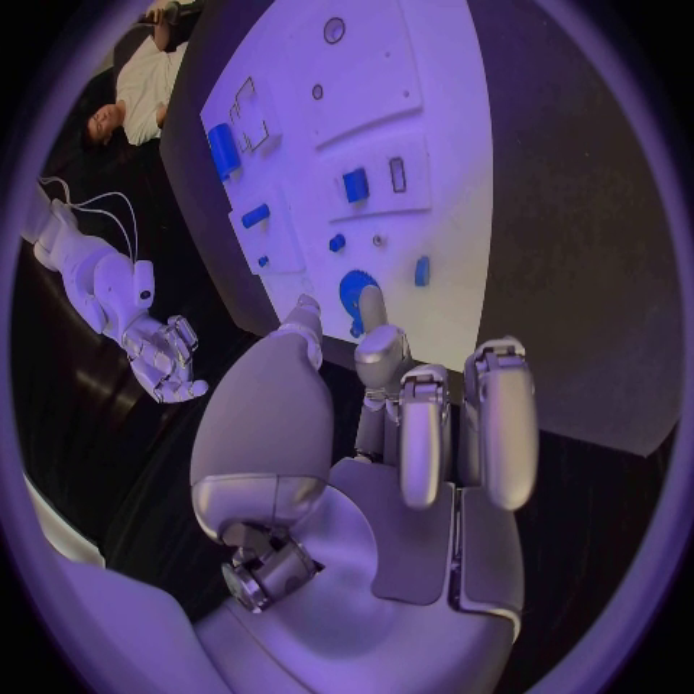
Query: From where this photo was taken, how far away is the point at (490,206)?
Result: 4.7 inches
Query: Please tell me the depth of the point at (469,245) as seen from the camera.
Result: 5.8 inches
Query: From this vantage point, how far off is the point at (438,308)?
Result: 7.9 inches
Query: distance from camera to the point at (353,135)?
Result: 5.5 inches
